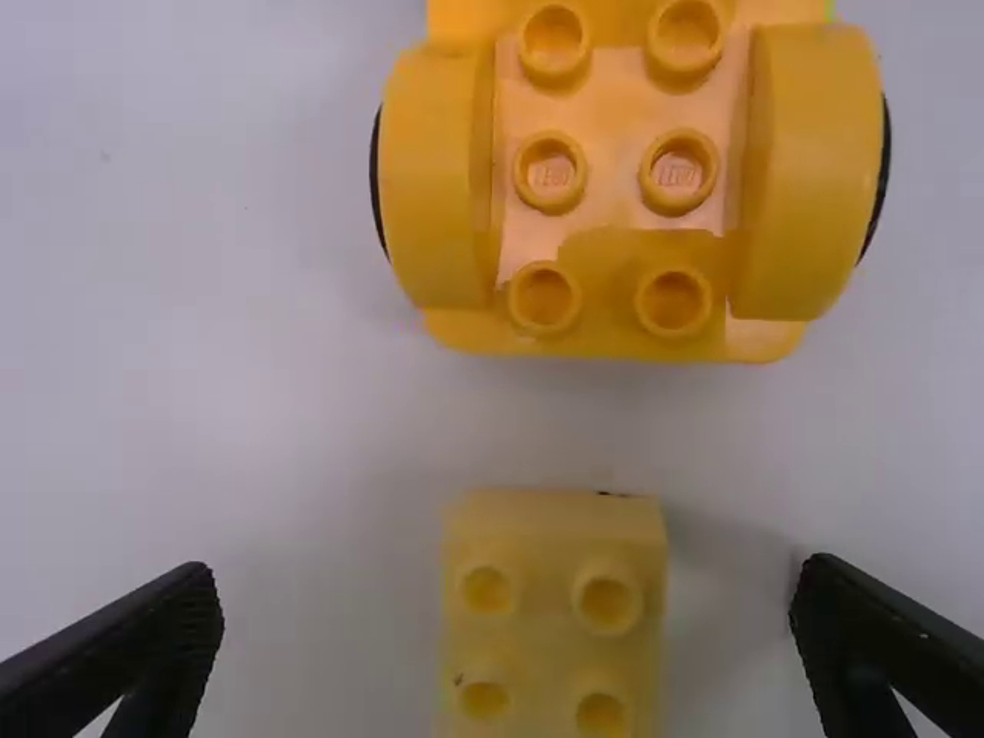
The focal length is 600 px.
- What vertical jog, in the gripper's own frame, puts the fingertips in line with the block @ (555,575)?
- Moving 9 millimeters up aligns it.
- how much to nudge the hand left or right for the block @ (555,575)
- Probably 7 millimeters right.
